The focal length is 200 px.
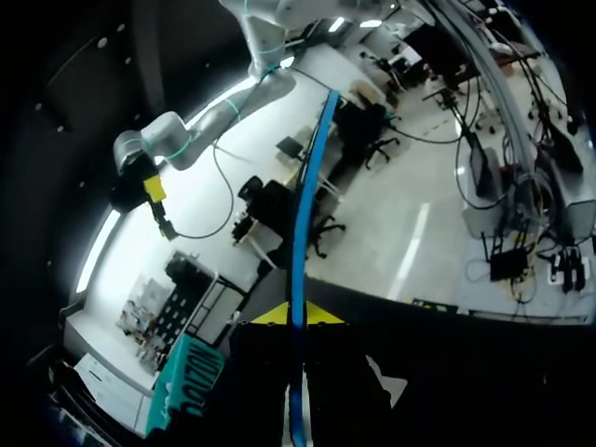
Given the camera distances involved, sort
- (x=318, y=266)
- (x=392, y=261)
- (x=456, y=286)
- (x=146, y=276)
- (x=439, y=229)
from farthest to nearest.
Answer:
1. (x=146, y=276)
2. (x=318, y=266)
3. (x=392, y=261)
4. (x=439, y=229)
5. (x=456, y=286)

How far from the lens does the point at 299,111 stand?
343.2cm

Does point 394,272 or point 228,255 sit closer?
point 394,272

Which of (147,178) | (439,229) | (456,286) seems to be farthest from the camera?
(439,229)

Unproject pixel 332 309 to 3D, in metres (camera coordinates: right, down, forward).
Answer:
(0.062, 0.148, 0.334)

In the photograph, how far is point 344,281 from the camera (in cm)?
156.3

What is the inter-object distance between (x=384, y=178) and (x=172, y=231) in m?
2.28

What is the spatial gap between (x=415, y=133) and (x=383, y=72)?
315.8 cm

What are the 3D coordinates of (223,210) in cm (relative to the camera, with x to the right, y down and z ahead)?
(-112.2, -26.6, 279.8)

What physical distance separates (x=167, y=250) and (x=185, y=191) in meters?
0.95

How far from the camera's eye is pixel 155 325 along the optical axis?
1.92 m

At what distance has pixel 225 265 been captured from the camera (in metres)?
2.74

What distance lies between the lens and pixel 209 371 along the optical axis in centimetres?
39.1

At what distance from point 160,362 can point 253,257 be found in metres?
2.13

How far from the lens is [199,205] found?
267.6cm

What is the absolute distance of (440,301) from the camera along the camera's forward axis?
0.77 metres

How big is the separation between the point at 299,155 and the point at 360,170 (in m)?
1.00

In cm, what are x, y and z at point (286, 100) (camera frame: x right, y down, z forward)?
(-25.1, -260.8, 337.5)

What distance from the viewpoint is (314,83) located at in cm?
368.0

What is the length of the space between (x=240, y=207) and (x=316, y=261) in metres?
1.46

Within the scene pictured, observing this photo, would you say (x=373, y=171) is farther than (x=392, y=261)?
Yes

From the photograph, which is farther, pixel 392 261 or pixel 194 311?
pixel 194 311

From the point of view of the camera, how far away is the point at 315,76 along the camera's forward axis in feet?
11.91
